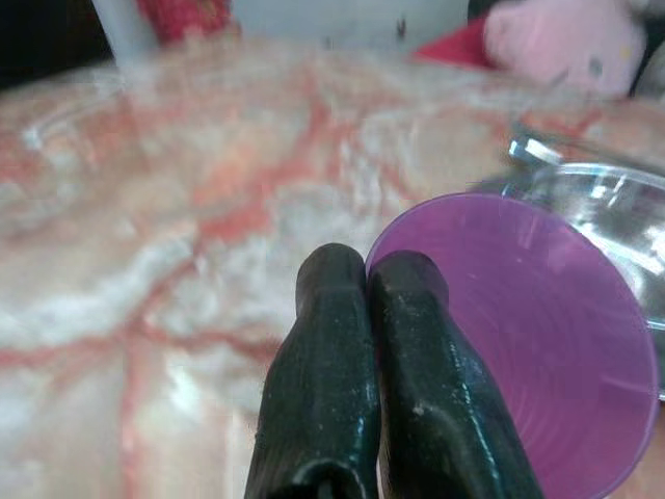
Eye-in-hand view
distance camera the point at (277, 254)
No need to be exact.
0.31 meters
please estimate depth for the point at (499, 127)
No need to be exact.
0.46 meters
How far from the camera would you say the point at (638, 186) is? No need to be exact.
0.28 meters
Determine the distance from the point at (499, 127) to the point at (263, 363). No need to be exact.
0.37 meters
From where this photo was taken, how far away is the point at (491, 35)? No need to be exact.
0.88 meters
Measure how much further back the point at (351, 113) is relative to the point at (21, 344). No need to be exact.
0.24 meters
Say the depth of the point at (263, 363). No need to be exact.
0.24 meters
Can you measure the point at (351, 113) to the point at (638, 186)? No need to be exact.
0.31 meters
